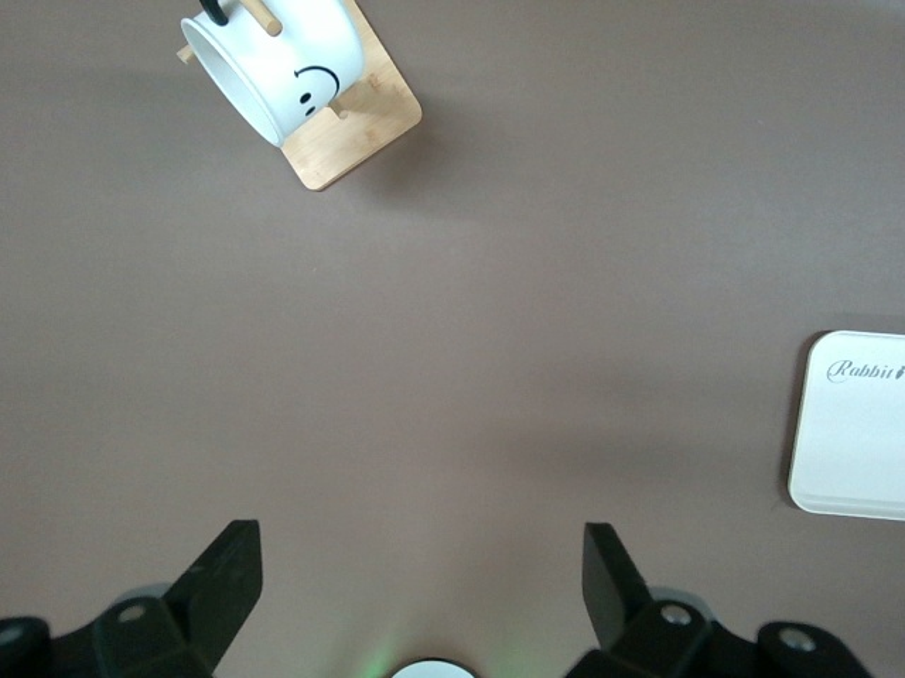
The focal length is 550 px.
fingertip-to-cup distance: 32 centimetres
